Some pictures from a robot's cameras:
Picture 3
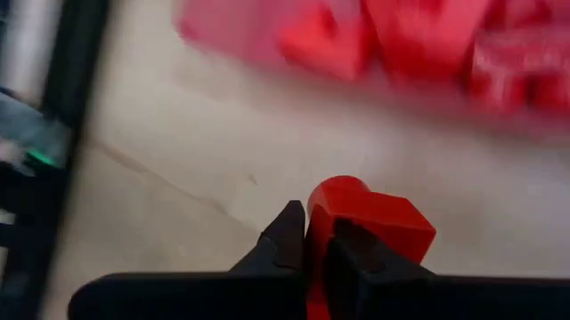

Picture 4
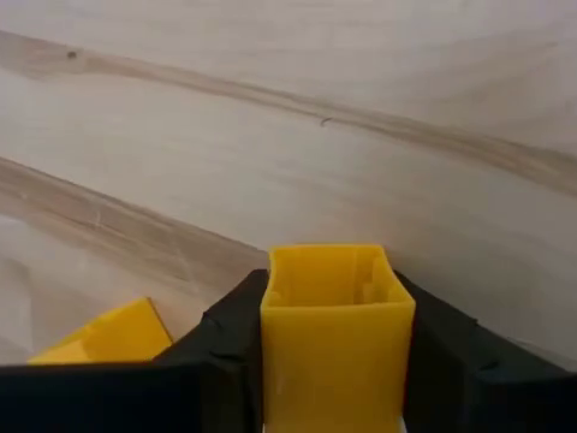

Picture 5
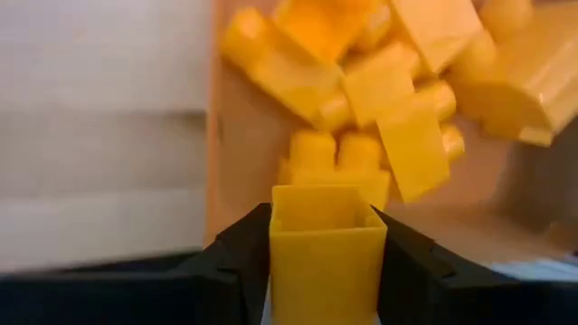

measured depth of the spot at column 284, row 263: 0.07m.
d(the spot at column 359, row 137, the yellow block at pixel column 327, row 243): 0.12m.
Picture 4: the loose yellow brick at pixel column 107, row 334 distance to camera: 0.11m.
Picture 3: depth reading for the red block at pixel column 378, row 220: 0.08m.
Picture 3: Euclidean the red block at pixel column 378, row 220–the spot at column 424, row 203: 0.13m.
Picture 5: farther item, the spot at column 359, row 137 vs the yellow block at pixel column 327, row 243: The spot at column 359, row 137.
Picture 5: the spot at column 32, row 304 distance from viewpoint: 0.04m.
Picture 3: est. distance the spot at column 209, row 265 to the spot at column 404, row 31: 0.23m.
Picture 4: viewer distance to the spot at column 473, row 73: 0.08m.
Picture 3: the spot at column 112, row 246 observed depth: 0.30m.
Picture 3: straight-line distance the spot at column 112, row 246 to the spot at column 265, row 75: 0.24m.
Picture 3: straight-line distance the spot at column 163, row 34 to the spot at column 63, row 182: 0.21m.
